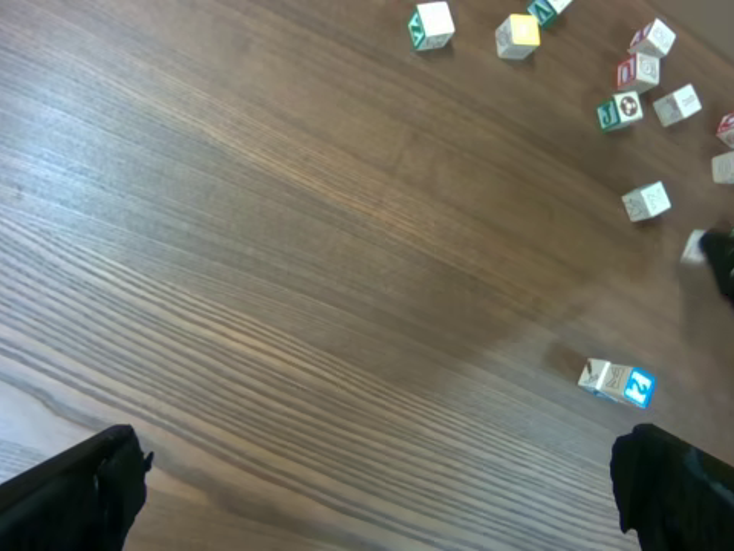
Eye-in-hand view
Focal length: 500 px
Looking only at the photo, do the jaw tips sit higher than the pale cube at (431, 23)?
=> No.
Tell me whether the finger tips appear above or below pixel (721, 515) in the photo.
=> In the photo, the finger tips are above pixel (721, 515).
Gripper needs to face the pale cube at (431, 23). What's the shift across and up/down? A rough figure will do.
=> About 42 mm right and 81 mm up.
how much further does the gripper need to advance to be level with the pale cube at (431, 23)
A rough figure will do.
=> Estimated 440 mm.
